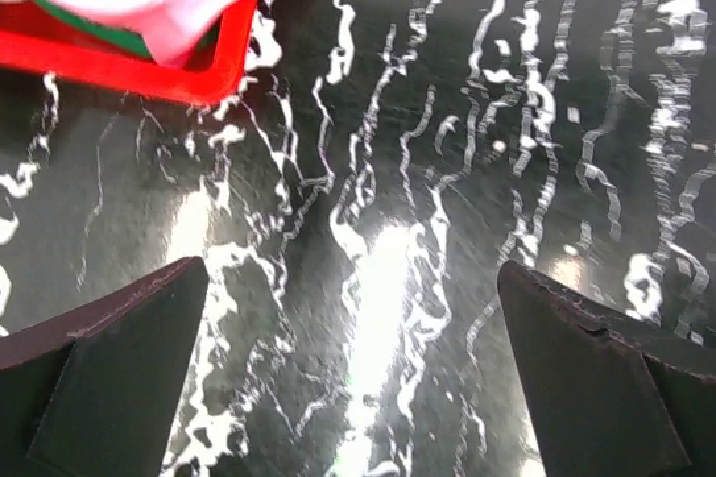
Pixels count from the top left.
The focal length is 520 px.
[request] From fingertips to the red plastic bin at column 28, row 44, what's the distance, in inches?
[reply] 8.0
